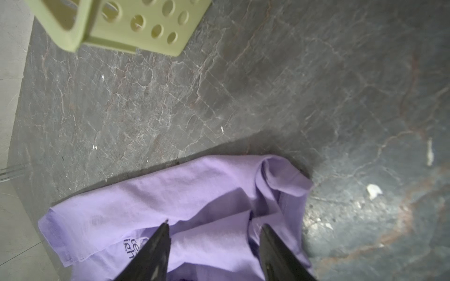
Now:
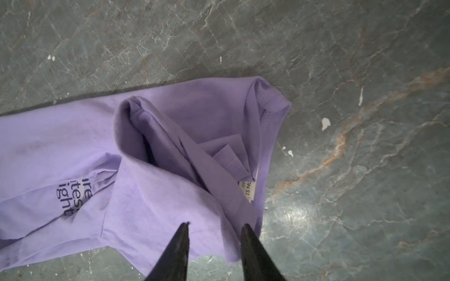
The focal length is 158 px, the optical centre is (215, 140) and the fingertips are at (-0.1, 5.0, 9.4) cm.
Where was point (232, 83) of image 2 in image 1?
[238, 164]
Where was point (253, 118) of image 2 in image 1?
[268, 199]
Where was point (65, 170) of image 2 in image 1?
[125, 233]
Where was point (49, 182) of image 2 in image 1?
[118, 240]
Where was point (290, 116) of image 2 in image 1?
[318, 184]
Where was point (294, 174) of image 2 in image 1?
[339, 249]
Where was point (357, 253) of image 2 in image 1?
out of view
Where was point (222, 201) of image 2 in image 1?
out of view
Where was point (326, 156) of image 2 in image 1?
[384, 231]
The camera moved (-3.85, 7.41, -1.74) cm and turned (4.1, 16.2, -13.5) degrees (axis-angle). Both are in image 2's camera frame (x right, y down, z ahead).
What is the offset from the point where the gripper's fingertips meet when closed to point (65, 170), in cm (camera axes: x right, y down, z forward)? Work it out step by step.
Match in image 1: (125, 233)
Lens distortion: small, but non-square pixels can throw off triangulation
Depth ≈ 19.9 cm
Right of the camera ≈ -18.8 cm
Down from the camera ≈ 3.5 cm
Offset = (right, down, depth) − fingertips = (-18.8, 3.5, 19.9) − (-0.1, 5.0, 9.4) = (-18.7, -1.5, 10.5) cm
Between the fingers? no
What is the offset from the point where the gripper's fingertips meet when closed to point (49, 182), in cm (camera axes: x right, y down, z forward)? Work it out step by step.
Match in image 1: (118, 240)
Lens distortion: small, but non-square pixels can throw off triangulation
Depth ≈ 21.2 cm
Right of the camera ≈ -22.3 cm
Down from the camera ≈ 5.3 cm
Offset = (right, down, depth) − fingertips = (-22.3, 5.3, 21.2) − (-0.1, 5.0, 9.4) = (-22.2, 0.3, 11.8) cm
Between the fingers? no
